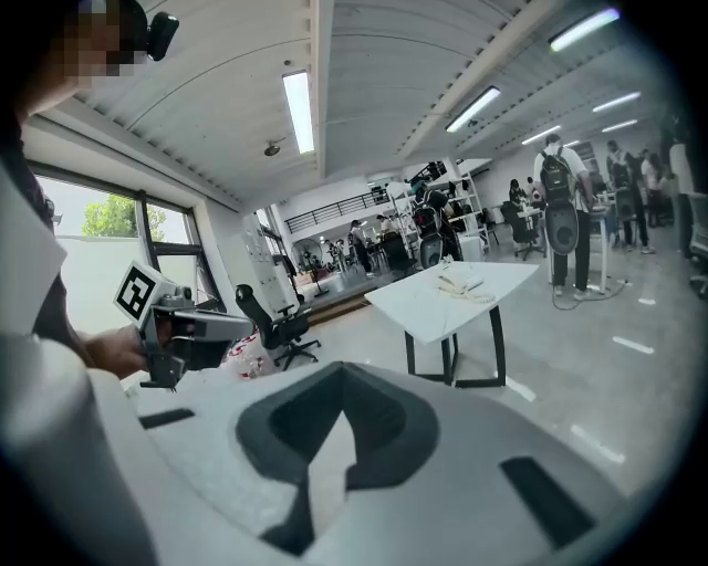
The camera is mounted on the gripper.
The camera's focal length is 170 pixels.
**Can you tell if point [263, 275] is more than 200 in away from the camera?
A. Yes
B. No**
B

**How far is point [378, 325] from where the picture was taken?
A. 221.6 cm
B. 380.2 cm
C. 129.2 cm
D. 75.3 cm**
A

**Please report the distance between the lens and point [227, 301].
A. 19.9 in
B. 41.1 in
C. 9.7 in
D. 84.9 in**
D

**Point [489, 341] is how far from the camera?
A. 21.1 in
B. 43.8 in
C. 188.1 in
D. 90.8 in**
B

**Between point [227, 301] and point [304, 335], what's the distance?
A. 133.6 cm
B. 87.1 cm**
A

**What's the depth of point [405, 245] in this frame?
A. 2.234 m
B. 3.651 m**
B

